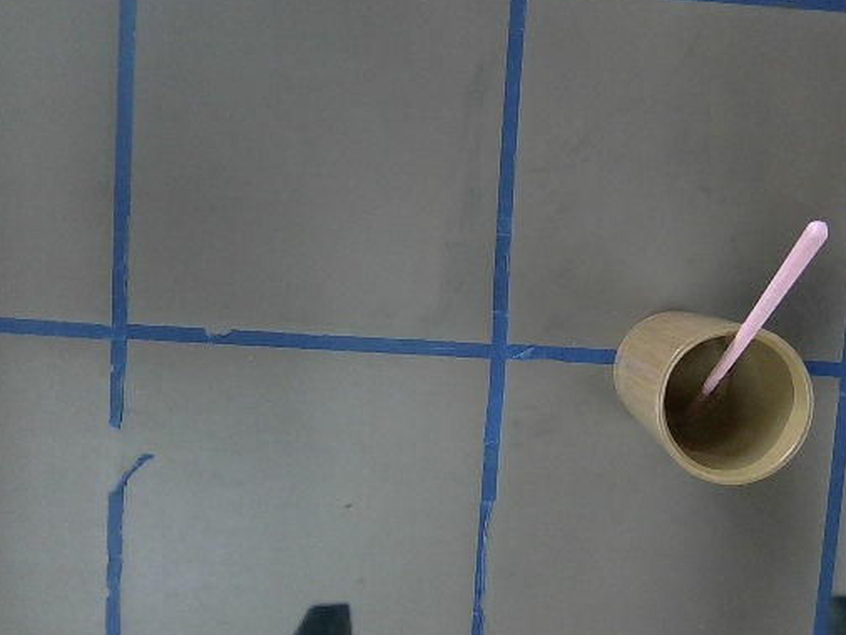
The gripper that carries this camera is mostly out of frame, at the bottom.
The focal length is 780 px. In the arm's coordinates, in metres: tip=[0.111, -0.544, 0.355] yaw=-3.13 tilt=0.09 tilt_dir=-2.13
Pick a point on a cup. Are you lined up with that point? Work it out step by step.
Cup: at (748, 428)
Where the gripper would land: (519, 405)
Gap right in the picture ≈ 0.130 m
Gap up in the picture ≈ -0.008 m
Picture right, in the arm's axes = (cos(yaw), sin(yaw)) = (cos(-3.13), sin(-3.13)) = (-1.000, -0.012)
Picture up, in the arm's axes = (-sin(yaw), cos(yaw)) = (0.012, -1.000)
Move = gap right × picture right + gap up × picture up = 0.130 × (-1.000, -0.012) + (-0.008) × (0.012, -1.000) = (-0.130, 0.006) m
Goal = tip + move = (0.111, -0.544) + (-0.130, 0.006) = (-0.019, -0.538) m
Length of the move = √((-0.130)² + 0.006²) = 0.130 m
Lined up (within 0.02 m)? 0.130 ≥ 0.02, so no
